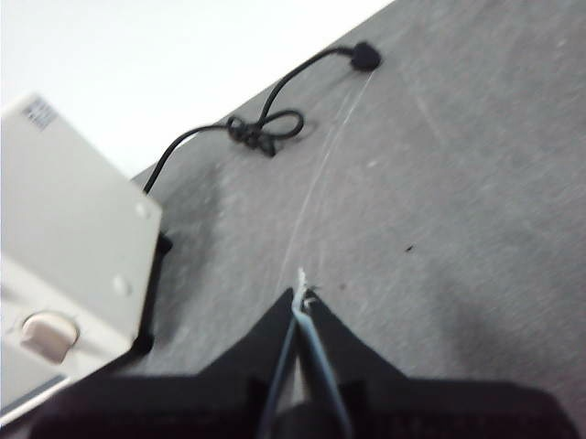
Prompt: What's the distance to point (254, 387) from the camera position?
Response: around 6.3 cm

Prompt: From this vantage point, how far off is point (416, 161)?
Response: around 34.0 cm

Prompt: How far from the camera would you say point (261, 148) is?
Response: around 52.3 cm

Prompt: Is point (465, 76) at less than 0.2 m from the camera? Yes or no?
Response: no

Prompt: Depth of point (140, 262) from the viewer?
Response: around 38.3 cm

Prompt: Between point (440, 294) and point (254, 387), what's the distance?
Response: around 19.7 cm

